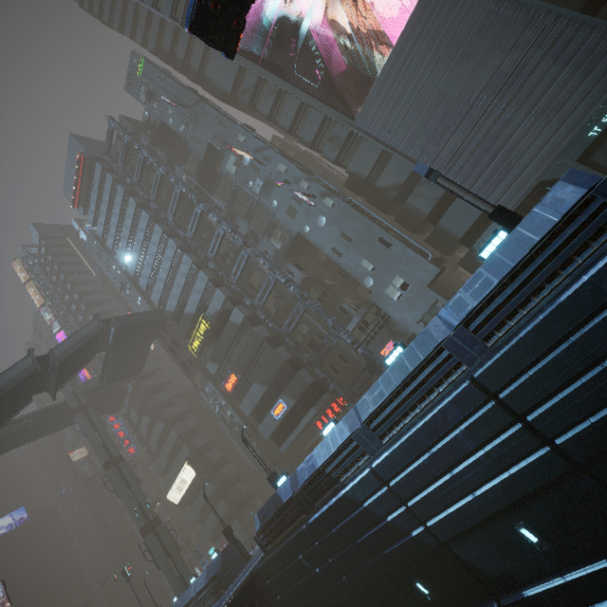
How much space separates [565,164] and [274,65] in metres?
41.9

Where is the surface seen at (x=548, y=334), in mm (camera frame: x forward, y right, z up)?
(8891, 7182, -903)

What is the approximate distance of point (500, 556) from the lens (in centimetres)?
1082

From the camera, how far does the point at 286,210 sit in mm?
28531

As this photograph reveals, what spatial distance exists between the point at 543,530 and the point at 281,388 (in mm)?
21292

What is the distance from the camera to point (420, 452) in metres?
11.7

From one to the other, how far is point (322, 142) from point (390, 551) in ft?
95.5

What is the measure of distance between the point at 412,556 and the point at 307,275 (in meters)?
21.5

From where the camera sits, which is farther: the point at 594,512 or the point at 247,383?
the point at 247,383

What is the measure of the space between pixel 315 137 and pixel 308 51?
52.9 ft

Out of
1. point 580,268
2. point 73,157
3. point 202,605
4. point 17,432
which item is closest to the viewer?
point 580,268

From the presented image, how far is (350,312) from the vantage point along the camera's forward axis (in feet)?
92.1

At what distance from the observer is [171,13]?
2656cm

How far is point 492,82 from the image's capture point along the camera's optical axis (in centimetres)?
1741

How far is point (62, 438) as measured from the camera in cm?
7438

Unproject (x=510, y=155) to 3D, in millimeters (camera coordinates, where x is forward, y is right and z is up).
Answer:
(17469, 11928, 8543)

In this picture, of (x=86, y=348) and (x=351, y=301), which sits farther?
(x=86, y=348)

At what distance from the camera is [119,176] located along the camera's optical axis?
39969mm

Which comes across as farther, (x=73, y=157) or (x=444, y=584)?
(x=73, y=157)

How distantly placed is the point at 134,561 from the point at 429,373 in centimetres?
8337

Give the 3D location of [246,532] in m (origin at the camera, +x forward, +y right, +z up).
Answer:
(38.19, -7.22, -28.82)

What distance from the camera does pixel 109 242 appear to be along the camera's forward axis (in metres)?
41.7

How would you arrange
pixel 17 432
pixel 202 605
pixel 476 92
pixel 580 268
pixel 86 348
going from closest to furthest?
pixel 580 268 < pixel 476 92 < pixel 202 605 < pixel 86 348 < pixel 17 432
